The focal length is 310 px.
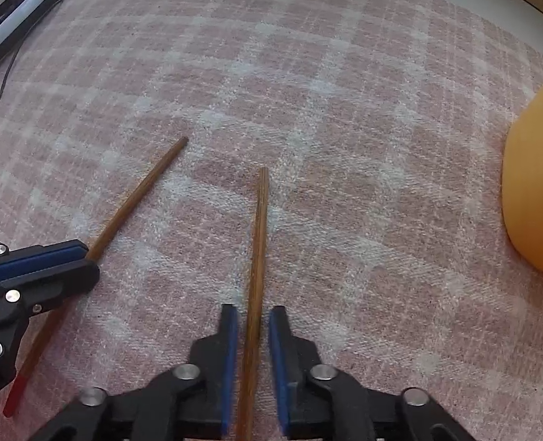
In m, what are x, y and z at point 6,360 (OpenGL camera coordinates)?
(-0.094, -0.050, -0.069)

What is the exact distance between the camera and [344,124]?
14.9 centimetres

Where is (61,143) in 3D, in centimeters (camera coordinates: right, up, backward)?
(-13.7, 5.3, -16.2)

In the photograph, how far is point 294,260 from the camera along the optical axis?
133 mm

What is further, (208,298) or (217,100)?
(217,100)

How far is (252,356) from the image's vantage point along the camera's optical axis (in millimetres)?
122

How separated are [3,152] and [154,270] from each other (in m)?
0.18

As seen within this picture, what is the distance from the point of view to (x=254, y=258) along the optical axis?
13.4 cm

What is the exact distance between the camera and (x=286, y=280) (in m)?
0.13

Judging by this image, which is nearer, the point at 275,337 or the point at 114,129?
the point at 275,337

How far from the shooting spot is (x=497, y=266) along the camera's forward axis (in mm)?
125

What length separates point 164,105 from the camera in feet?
0.53

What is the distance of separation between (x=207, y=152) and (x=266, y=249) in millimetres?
58

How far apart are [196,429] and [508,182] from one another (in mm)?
174

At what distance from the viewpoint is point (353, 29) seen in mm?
167

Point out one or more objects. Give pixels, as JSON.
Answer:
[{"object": "white ring light", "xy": [1, 21]}]

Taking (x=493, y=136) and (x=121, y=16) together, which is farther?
(x=121, y=16)

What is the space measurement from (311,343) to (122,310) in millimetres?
94
